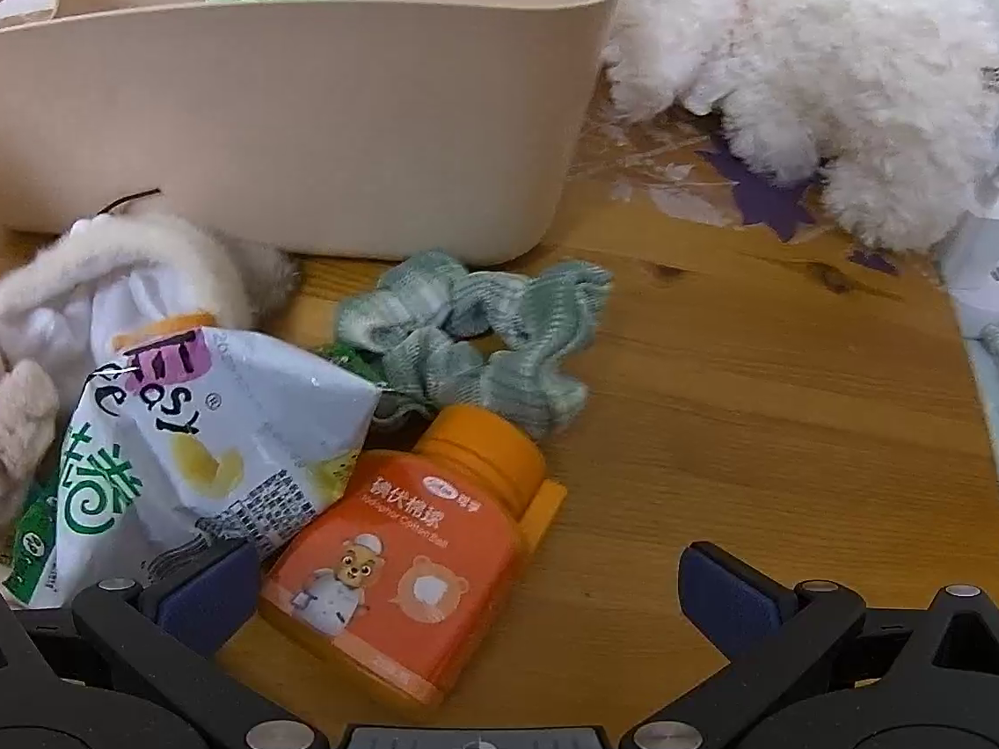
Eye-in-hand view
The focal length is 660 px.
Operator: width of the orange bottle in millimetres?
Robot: About 46mm.
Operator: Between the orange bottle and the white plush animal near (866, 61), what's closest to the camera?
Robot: The orange bottle.
